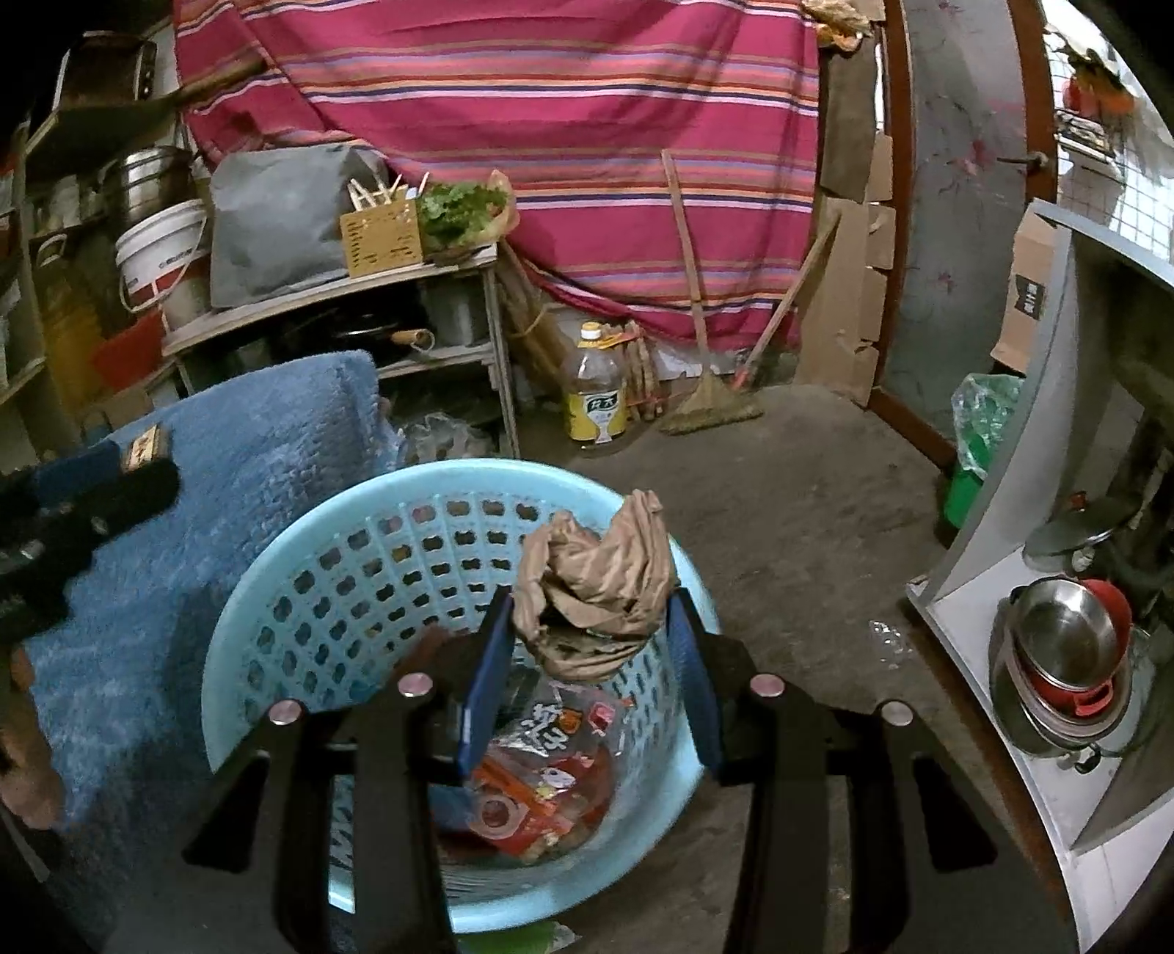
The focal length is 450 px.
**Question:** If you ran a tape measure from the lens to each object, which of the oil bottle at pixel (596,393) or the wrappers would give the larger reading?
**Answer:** the oil bottle

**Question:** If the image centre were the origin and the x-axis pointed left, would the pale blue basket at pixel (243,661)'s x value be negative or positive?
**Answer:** positive

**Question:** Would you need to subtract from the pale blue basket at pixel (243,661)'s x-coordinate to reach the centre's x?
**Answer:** no

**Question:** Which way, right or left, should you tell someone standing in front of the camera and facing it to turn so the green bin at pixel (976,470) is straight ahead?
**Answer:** left

